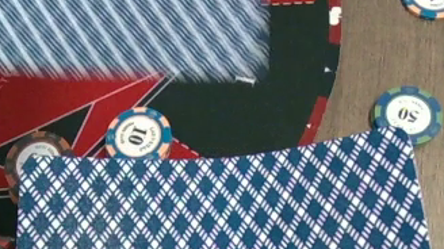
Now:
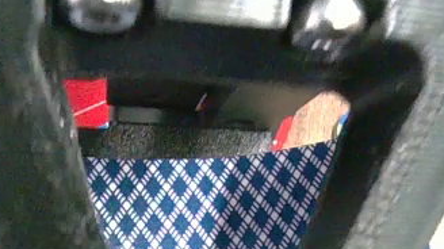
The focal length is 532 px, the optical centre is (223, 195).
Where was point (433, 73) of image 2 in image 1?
out of view
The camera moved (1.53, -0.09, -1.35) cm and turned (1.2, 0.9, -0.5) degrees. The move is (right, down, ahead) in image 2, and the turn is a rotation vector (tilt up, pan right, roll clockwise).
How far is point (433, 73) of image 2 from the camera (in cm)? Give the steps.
Match in image 1: out of view, so can't triangulate
Depth by eye ≈ 4.9 cm
